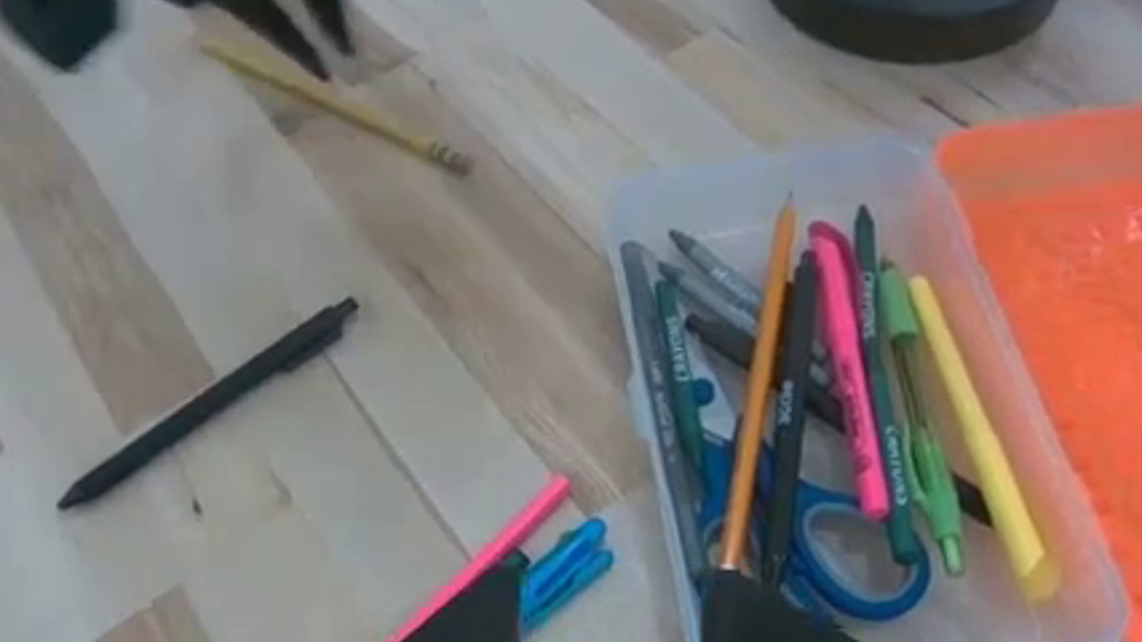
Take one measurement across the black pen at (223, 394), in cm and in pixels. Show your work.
Actual size ≈ 14.6 cm
Edge pixels: (57, 506), (357, 306)
Apparent size = √((357 − 57)² + (506 − 306)²) = 361 px
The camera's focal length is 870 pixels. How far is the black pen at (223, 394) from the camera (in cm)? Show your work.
Depth = focal length × actual size ÷ apparent size = 870 × 14.6 ÷ 361 = 35.2 cm
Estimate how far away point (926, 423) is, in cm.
31.0
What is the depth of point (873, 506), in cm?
29.2
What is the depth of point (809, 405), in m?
0.33
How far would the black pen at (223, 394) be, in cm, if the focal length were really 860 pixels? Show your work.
Depth = focal length × actual size ÷ apparent size = 860 × 14.6 ÷ 361 = 34.8 cm
